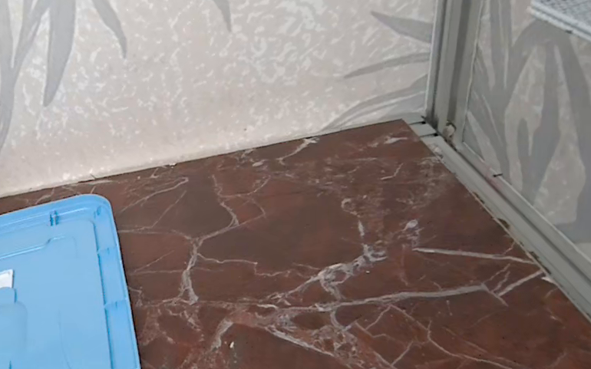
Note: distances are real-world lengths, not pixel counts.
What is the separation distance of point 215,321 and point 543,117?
1.198ft

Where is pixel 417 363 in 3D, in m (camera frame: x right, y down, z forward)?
(0.078, 0.119, 0.413)

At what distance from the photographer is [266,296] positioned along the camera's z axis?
18.16 inches

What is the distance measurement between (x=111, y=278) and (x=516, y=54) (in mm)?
452

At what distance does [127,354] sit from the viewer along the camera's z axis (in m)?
0.397

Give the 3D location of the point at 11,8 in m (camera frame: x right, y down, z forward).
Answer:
(-0.319, -0.191, 0.530)

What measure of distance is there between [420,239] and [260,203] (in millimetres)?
150

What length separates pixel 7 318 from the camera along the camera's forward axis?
42.0cm

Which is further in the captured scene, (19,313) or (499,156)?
(499,156)

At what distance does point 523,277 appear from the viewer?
483mm

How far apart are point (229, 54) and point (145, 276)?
28.5 cm

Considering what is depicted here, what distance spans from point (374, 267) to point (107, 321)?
23.5 centimetres

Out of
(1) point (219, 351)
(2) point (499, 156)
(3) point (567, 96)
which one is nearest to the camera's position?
(1) point (219, 351)

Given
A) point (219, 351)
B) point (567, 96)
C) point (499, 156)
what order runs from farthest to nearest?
point (499, 156) > point (567, 96) > point (219, 351)

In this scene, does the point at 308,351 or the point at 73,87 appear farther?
the point at 73,87

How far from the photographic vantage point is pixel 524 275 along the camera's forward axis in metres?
0.485

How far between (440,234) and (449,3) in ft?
0.852

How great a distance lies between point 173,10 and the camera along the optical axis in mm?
591

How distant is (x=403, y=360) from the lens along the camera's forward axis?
41.6cm

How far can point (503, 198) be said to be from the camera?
635mm

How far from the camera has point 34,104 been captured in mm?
590

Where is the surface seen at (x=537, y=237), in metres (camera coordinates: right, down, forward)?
(0.194, 0.045, 0.547)
